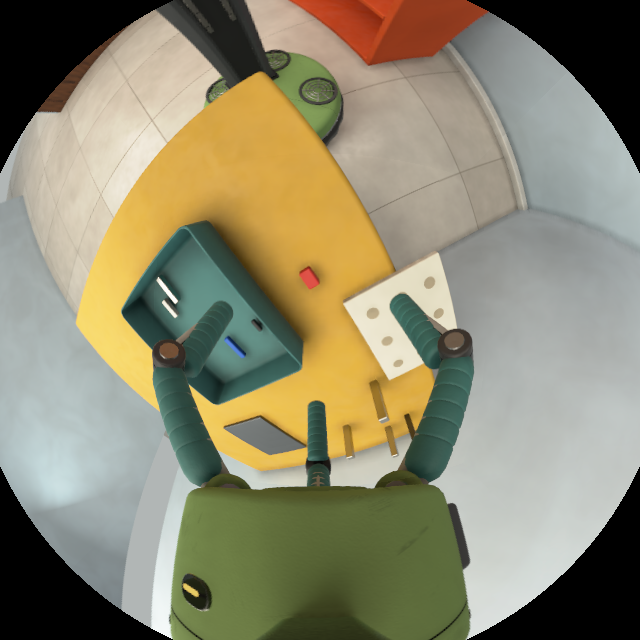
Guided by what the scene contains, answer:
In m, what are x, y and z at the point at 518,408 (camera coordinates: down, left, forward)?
(0.202, -0.454, 0.302)

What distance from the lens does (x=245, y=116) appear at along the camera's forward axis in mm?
135

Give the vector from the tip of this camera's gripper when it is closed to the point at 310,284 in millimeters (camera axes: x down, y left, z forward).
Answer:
(-55, 6, 98)

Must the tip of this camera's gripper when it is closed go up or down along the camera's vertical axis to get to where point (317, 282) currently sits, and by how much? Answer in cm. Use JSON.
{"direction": "up", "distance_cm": 5.7}

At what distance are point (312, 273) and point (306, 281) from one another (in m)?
0.011

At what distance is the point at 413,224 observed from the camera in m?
0.924

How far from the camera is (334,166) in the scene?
0.565ft

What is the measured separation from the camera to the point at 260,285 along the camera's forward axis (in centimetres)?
23.7

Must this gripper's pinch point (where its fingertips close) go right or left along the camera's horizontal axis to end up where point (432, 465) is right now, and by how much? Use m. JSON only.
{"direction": "right", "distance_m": 0.035}

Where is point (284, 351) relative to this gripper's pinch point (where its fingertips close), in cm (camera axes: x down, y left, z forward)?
(2.6, 4.4, 15.6)

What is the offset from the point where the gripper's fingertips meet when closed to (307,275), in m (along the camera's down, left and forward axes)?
(-0.064, 0.009, 0.092)

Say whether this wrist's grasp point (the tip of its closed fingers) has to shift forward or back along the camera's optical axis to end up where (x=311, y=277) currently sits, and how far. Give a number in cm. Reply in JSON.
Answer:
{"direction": "forward", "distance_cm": 9.3}

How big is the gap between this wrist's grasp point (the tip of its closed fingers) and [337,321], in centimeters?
14.1

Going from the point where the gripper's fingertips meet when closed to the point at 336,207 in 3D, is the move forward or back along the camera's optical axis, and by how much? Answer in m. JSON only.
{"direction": "forward", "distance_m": 0.066}

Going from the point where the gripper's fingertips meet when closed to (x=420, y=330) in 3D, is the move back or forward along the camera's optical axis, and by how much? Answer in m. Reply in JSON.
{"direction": "back", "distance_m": 0.047}

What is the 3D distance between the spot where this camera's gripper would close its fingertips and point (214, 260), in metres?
0.124

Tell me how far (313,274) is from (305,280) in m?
0.011

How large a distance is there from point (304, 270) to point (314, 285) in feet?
0.065

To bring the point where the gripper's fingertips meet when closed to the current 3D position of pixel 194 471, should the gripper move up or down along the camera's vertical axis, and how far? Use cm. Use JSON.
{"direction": "down", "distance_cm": 2.5}

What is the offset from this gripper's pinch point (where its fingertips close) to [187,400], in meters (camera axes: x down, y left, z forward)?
(0.010, 0.039, -0.072)
